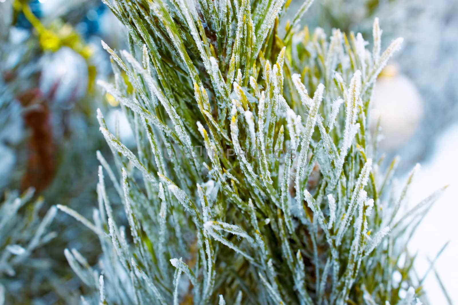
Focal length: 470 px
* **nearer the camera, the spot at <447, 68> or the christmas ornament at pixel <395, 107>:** The christmas ornament at pixel <395, 107>
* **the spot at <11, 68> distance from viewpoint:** 35.7 centimetres
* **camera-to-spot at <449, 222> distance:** 48.9 centimetres
